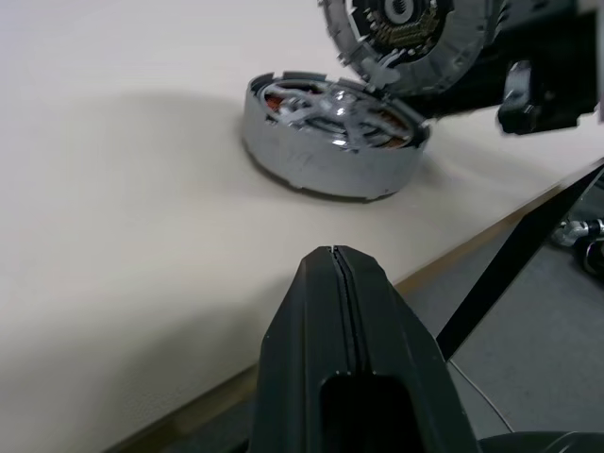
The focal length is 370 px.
<question>The spot at x=464, y=21 — depth?
Options: 128 millimetres | 265 millimetres | 62 millimetres</question>
<answer>128 millimetres</answer>
<question>What's the depth to the motor housing at x=321, y=164?
Options: 144 millimetres | 80 millimetres</question>
<answer>144 millimetres</answer>
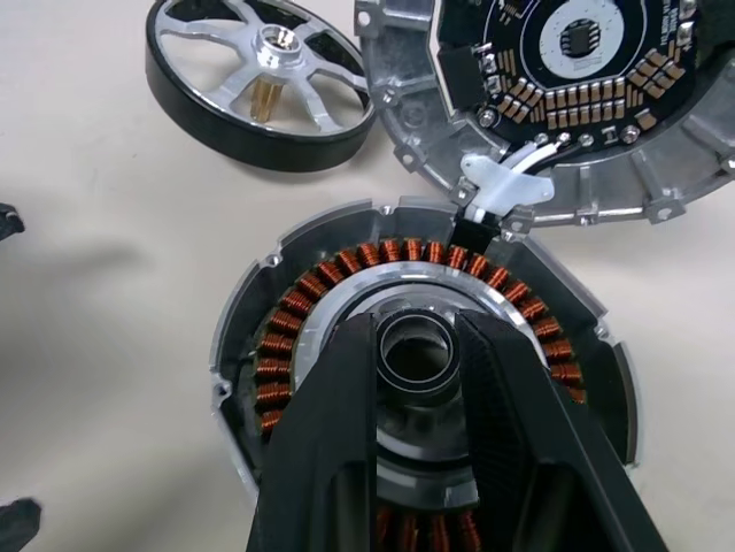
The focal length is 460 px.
<question>The spot at x=252, y=133 — depth?
Options: 67 millimetres | 136 millimetres</question>
<answer>136 millimetres</answer>
<question>What's the depth to the lid at x=573, y=105?
Options: 23 millimetres | 210 millimetres | 100 millimetres | 48 millimetres</question>
<answer>100 millimetres</answer>
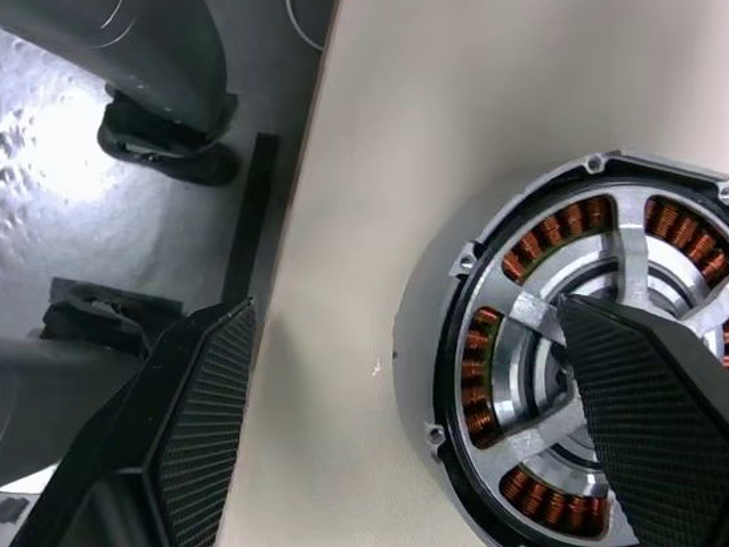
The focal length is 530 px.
<question>The motor housing at x=421, y=337 — depth?
Options: 28 millimetres | 118 millimetres | 57 millimetres | 13 millimetres</question>
<answer>118 millimetres</answer>
<question>What's the depth to the spoked rotor at x=628, y=252?
Options: 163 millimetres | 102 millimetres</question>
<answer>102 millimetres</answer>
